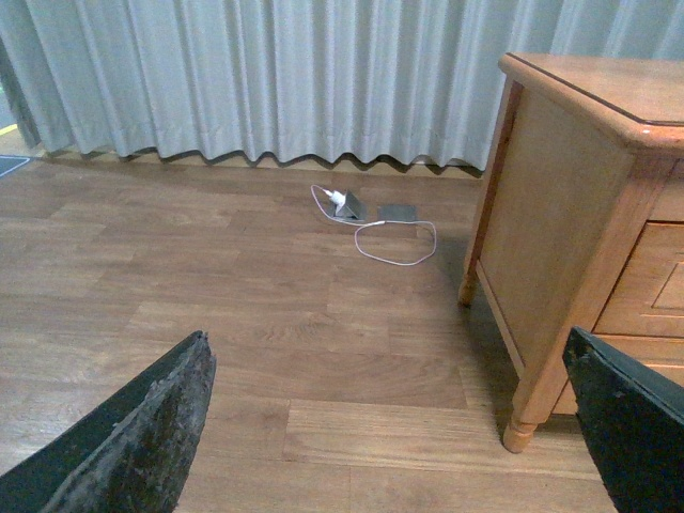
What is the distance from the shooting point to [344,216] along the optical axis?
1.350m

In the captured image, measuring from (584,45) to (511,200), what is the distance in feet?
3.482

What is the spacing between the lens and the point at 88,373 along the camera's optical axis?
79.2 cm

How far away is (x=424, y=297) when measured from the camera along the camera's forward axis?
101.7 centimetres

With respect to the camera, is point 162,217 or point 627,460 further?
point 162,217

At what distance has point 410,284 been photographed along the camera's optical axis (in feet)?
3.478

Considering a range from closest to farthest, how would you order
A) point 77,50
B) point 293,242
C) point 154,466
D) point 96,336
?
point 154,466 → point 96,336 → point 293,242 → point 77,50

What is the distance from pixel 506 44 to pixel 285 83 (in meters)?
0.759

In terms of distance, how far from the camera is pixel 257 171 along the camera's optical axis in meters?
1.633

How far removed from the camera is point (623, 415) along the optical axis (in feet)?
0.263

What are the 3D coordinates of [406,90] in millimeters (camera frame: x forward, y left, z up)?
(1532, -233, 622)

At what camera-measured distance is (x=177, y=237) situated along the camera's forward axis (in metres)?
1.204

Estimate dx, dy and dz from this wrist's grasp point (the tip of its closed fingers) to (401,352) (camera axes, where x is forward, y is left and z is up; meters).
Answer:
(0.762, -0.111, -0.160)

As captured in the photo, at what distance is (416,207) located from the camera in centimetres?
142.7

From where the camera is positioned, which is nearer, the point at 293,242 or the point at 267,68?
the point at 293,242

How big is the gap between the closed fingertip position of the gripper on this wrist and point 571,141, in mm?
499

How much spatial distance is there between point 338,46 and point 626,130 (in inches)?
49.27

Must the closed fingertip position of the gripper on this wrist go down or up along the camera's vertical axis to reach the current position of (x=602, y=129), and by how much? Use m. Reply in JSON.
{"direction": "up", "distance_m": 0.148}

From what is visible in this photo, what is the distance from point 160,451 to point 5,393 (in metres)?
0.896

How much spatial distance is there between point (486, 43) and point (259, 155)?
90.5 centimetres

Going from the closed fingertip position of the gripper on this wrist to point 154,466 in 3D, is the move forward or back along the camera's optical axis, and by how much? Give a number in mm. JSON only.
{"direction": "back", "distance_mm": 26}

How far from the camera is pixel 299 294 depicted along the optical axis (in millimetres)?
1011

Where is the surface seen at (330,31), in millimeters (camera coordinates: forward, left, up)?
(1386, 37, 756)

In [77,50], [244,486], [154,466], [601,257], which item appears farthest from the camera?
[77,50]

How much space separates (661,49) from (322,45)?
1119 millimetres

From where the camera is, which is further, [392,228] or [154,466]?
[392,228]

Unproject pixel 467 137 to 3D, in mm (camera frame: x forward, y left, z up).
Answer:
(1626, -480, 480)
